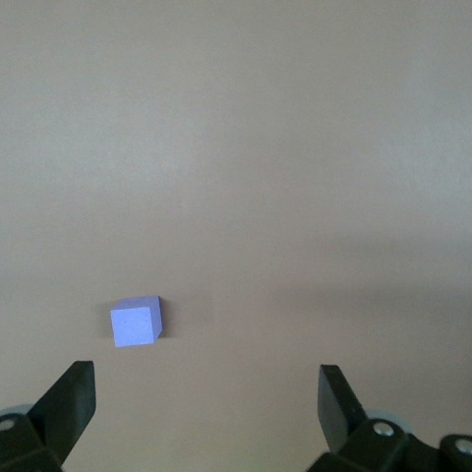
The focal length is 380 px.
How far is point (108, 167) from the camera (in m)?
0.598
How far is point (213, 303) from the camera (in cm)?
62.2
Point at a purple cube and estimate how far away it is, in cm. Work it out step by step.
Pixel: (137, 324)
Edge pixels: (113, 324), (160, 318)
Apparent span = sqrt((160 - 113)^2 + (324 - 318)^2) = 47 px
True span: about 7.3 cm
Depth = focal length * true span / apparent span = 380 * 7.3 / 47 = 59.0 cm
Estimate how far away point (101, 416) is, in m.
0.656
